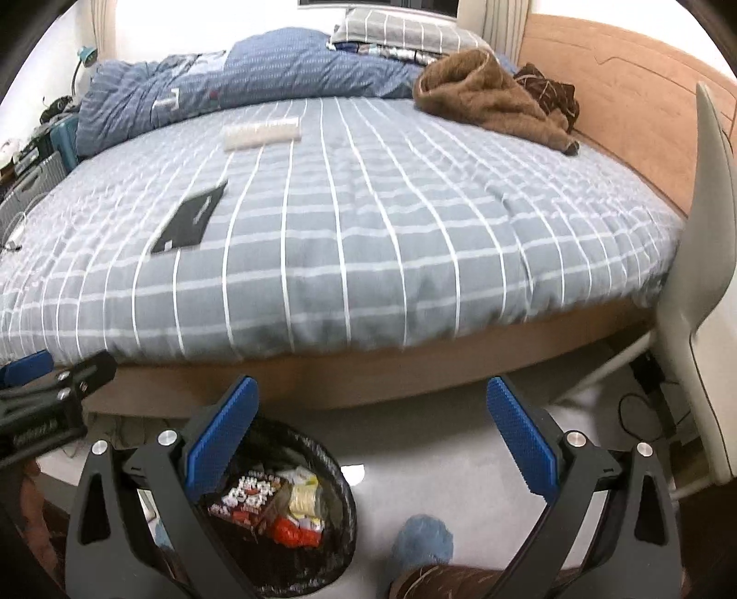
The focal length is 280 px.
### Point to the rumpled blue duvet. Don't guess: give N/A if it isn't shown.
(240, 78)

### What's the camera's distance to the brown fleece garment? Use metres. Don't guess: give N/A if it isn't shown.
0.543 m

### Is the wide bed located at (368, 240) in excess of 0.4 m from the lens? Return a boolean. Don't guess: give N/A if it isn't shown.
False

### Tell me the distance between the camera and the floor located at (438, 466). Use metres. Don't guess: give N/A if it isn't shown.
0.559 m

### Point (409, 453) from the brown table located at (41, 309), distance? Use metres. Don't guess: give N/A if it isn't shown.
N/A

